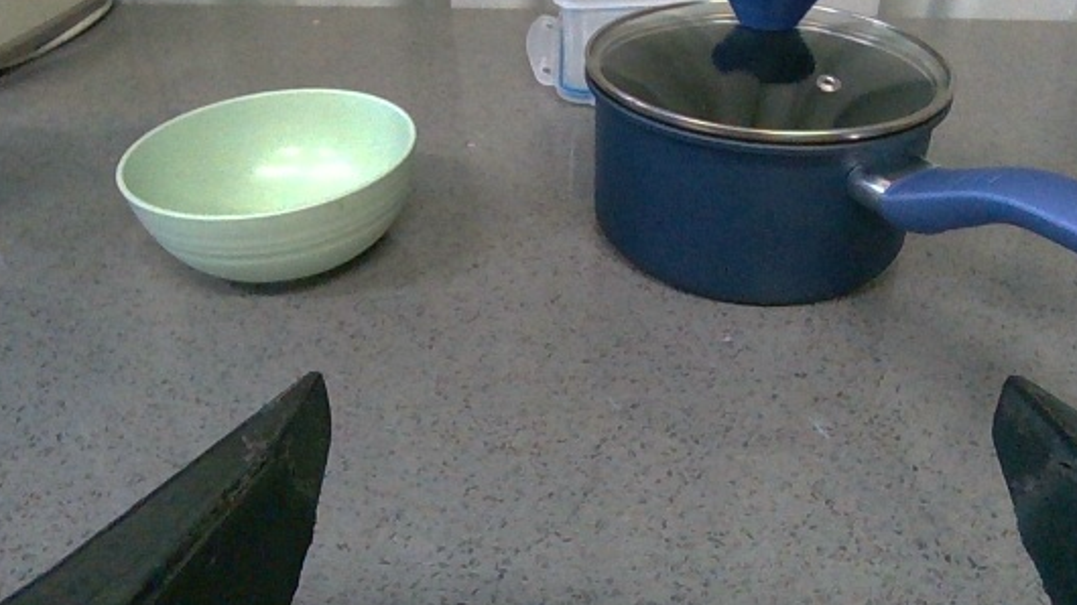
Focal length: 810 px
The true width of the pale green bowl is 0.124m.
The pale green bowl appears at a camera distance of 0.431m.
